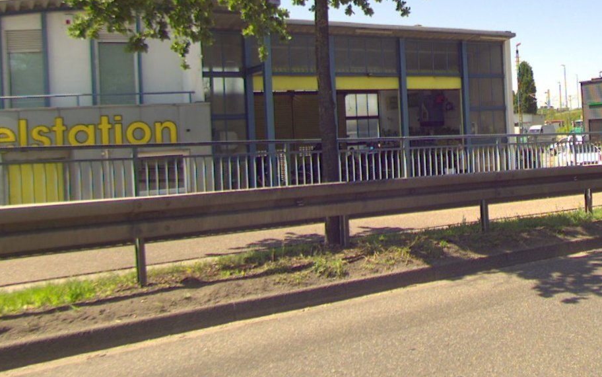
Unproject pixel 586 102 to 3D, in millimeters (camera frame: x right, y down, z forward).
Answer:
(17161, -4889, 37092)

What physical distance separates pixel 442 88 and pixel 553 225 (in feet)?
62.3

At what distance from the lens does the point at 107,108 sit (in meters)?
17.9

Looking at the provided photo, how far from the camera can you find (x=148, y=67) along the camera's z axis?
19.3 metres

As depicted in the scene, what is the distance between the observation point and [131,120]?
18.0 meters

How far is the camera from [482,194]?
23.5 ft

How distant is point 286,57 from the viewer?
22.6 metres

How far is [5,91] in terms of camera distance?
62.6ft

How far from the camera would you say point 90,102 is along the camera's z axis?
19.0m

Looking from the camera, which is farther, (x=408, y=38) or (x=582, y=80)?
(x=582, y=80)

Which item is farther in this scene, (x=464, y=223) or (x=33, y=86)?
(x=33, y=86)

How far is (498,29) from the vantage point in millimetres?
26052

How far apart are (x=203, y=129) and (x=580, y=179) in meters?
12.5

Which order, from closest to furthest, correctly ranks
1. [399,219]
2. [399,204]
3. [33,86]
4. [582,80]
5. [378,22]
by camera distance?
1. [399,204]
2. [399,219]
3. [33,86]
4. [378,22]
5. [582,80]

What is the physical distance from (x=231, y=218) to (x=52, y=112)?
13.4m

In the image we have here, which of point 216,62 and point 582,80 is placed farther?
point 582,80

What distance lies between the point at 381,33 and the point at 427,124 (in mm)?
8000

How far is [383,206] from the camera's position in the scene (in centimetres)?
649

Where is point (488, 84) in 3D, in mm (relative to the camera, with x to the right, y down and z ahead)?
(8315, -4363, 28001)

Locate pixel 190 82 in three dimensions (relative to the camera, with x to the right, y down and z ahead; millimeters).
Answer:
(-3016, -2871, 18892)

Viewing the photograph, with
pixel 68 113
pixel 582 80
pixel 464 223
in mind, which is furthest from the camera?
pixel 582 80

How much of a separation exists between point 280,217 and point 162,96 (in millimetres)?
14323

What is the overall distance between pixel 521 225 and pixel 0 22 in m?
16.1
